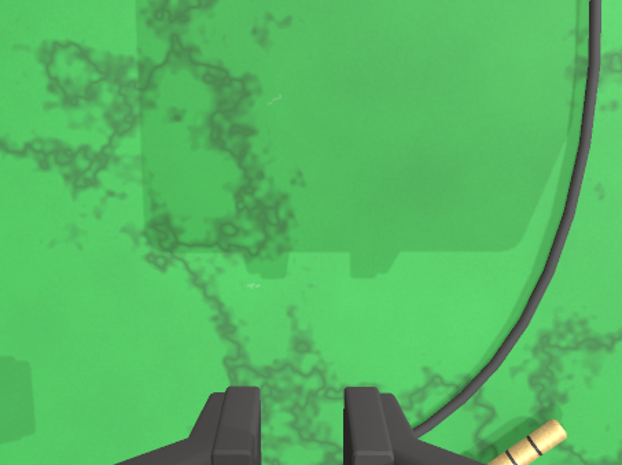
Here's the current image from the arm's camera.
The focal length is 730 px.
[INFO] estimated depth of the point at [107, 273]: 21.1cm
[INFO] direct distance the point at [17, 17]–the point at [593, 306]: 18.2cm
[INFO] lens-to-point at [413, 253] distance: 21.1cm
[INFO] distance from camera to the point at [527, 324]: 21.4cm
[INFO] depth of the point at [260, 291]: 21.3cm
[INFO] depth reading for the point at [602, 121]: 20.4cm
